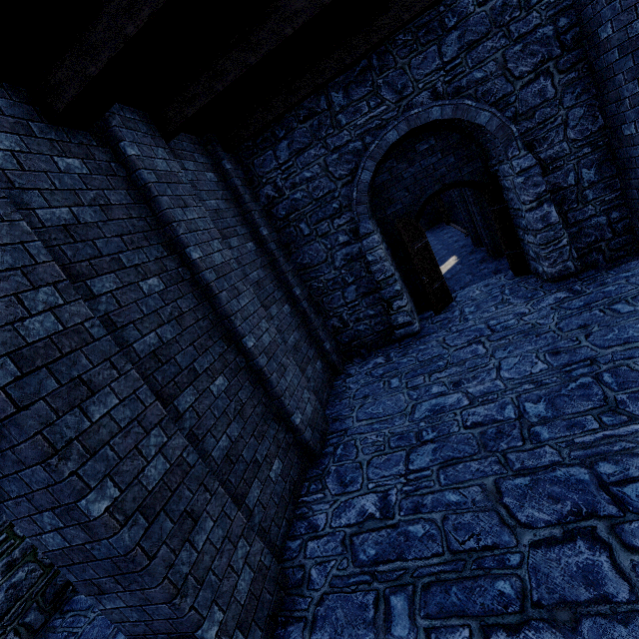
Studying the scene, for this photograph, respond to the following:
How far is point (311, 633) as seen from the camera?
10.1 feet

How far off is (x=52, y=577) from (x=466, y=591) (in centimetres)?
658

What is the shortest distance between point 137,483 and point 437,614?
2782 mm

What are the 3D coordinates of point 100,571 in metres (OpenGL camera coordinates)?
(-1.77, -2.04, -2.59)

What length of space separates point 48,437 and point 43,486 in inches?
15.6

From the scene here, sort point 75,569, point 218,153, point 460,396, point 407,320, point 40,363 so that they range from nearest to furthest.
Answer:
point 40,363
point 75,569
point 460,396
point 218,153
point 407,320

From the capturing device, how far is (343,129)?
6.53m

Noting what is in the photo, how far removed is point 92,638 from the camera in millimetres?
4336

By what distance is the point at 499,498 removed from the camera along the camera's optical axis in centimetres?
336

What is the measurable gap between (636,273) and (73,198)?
28.2 feet

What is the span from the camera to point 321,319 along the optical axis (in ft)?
26.5

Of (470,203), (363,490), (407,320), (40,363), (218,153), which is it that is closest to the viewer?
(40,363)

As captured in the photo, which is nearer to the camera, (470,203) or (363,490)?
(363,490)

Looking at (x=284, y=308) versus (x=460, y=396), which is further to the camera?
(x=284, y=308)

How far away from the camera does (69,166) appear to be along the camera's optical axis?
3477 mm

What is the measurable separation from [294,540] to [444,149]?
8.20m

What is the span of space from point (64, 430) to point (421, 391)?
16.4ft

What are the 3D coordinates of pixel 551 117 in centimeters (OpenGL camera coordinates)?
(421, 367, -580)

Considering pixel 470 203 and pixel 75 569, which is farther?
pixel 470 203

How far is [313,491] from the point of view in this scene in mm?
4777

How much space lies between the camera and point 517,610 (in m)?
2.52

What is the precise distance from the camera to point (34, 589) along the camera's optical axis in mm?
5109

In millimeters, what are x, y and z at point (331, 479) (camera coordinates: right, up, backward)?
(188, -2412, -4809)
